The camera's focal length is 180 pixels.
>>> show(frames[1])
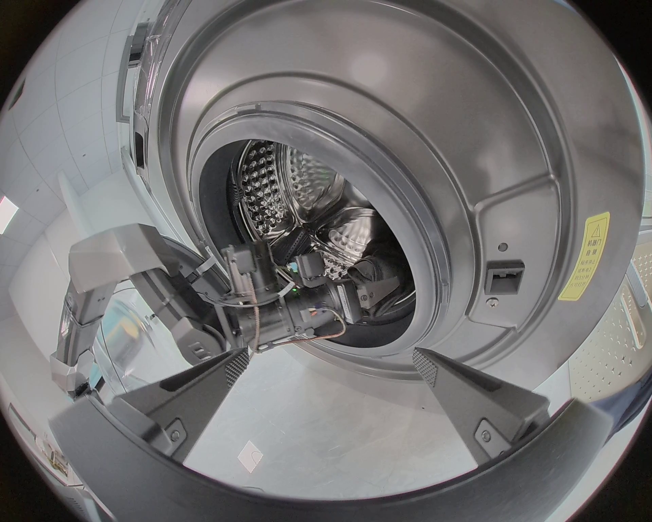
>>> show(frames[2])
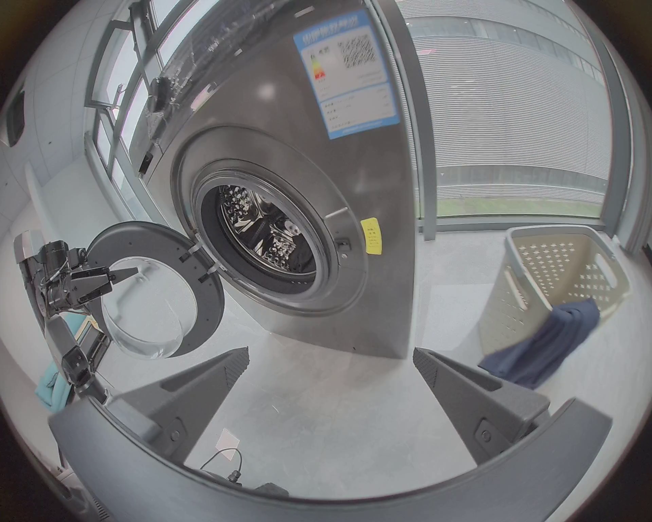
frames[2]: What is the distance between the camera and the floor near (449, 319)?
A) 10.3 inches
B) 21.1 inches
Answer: B)
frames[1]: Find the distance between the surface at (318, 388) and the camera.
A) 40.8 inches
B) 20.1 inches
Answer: B)
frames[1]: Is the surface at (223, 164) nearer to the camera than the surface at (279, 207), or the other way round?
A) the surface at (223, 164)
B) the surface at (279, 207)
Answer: A)
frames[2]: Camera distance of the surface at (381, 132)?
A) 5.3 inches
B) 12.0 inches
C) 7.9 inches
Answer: A)
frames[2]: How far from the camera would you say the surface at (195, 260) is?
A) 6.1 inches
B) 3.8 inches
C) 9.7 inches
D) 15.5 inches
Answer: D)
